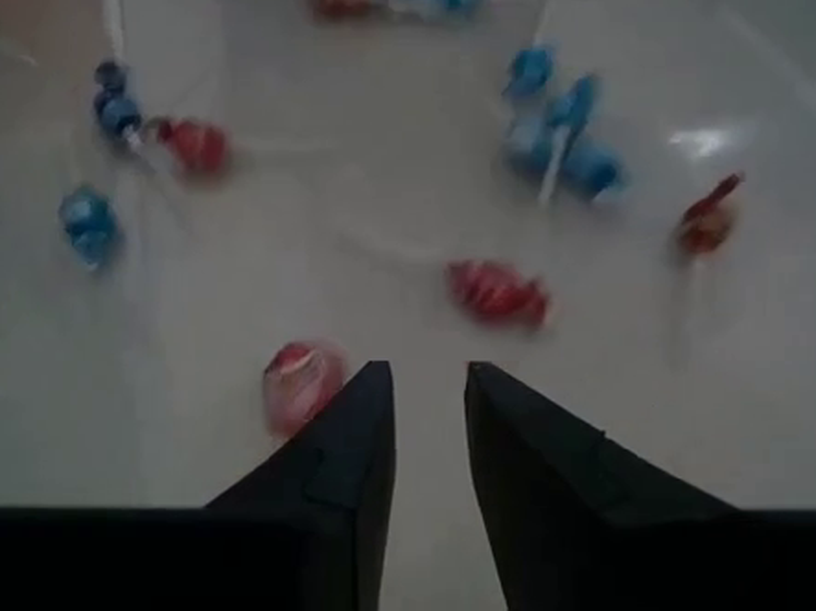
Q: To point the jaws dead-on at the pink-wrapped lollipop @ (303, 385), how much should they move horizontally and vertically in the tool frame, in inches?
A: 1.3 inches left, then 1.6 inches down
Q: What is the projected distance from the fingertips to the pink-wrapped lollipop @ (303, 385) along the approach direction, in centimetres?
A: ~7.1 centimetres
